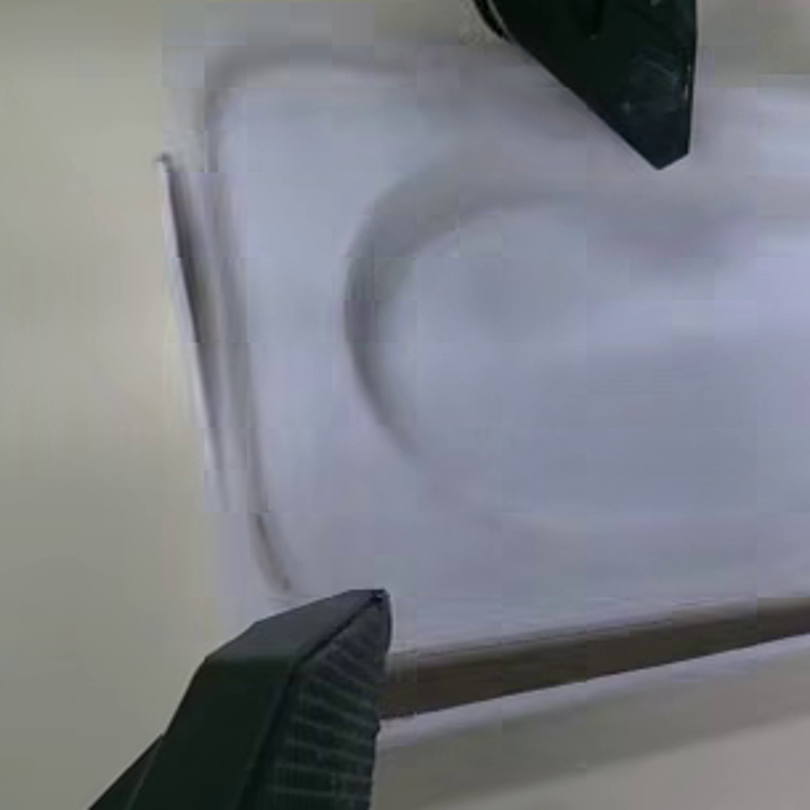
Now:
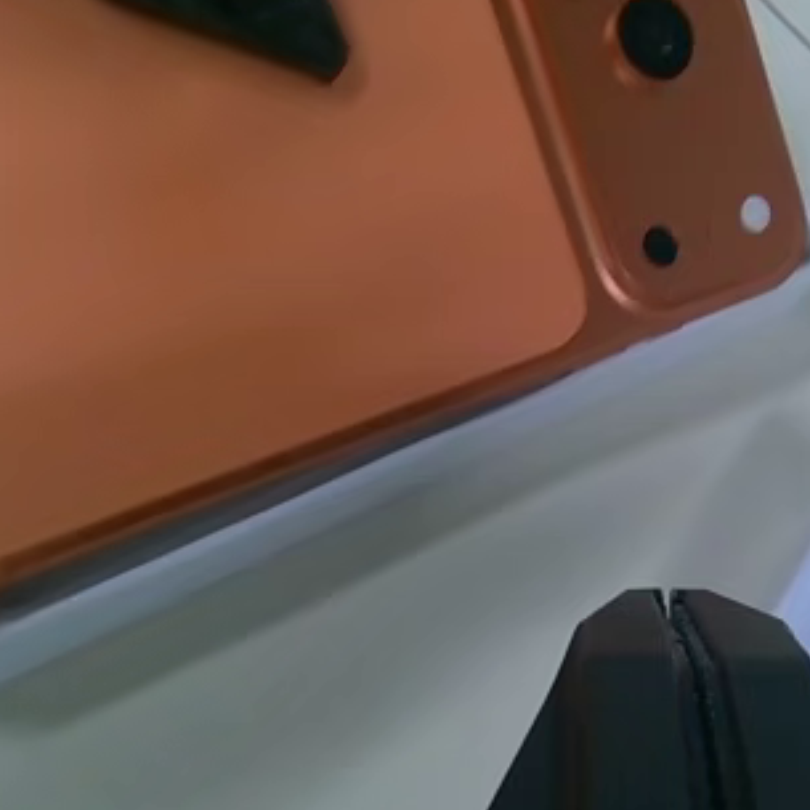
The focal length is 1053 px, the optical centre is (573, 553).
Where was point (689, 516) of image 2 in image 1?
out of view
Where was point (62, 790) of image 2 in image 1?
out of view
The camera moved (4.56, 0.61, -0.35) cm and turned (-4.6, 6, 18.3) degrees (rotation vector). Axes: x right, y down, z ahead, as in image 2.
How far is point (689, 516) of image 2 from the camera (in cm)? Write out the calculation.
Same point in image 1: out of view, so can't triangulate
Estimated depth ≈ 21.3 cm
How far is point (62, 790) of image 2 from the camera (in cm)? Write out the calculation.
Same point in image 1: out of view, so can't triangulate
Estimated depth ≈ 15.7 cm
